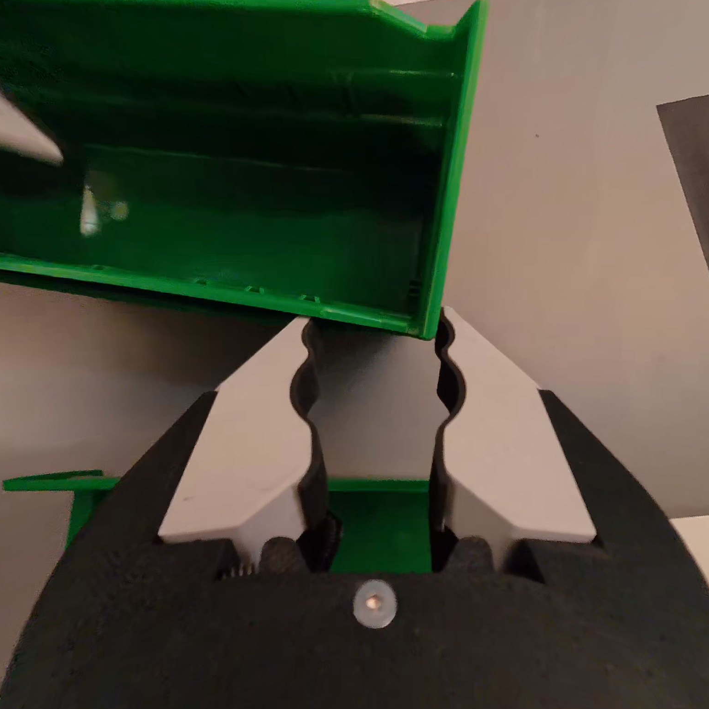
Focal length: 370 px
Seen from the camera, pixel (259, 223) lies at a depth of 0.223 m.
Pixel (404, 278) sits 0.207 m from the camera.
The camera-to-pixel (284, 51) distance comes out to 0.143 m.
